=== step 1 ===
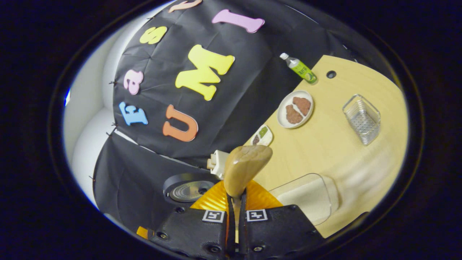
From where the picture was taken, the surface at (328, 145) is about twenty-eight centimetres away.
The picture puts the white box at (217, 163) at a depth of sixty-seven centimetres.
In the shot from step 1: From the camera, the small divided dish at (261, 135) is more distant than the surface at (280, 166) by twenty-one centimetres.
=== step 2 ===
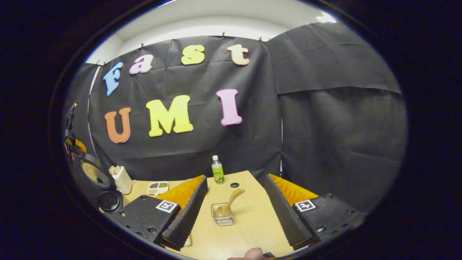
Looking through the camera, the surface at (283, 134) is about ninety-nine centimetres away.
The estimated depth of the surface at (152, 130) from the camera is seventy-six centimetres.
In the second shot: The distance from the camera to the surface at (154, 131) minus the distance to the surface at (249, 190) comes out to eighteen centimetres.
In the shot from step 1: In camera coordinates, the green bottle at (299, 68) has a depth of thirty-five centimetres.
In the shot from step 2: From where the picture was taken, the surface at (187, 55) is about seventy-eight centimetres away.
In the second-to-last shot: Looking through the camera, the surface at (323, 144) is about thirty centimetres away.
